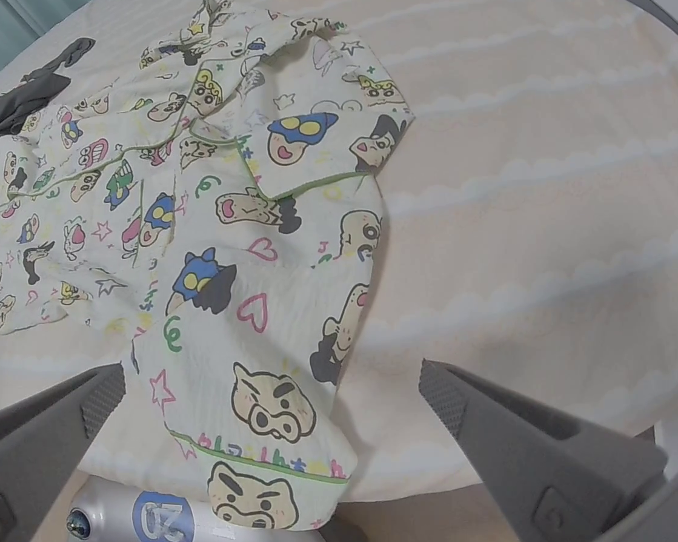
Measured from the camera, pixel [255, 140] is 22.1cm away.
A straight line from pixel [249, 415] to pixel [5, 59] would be 223.5cm long.
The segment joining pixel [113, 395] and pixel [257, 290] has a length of 11.2cm.
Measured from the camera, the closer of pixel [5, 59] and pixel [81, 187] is pixel [81, 187].
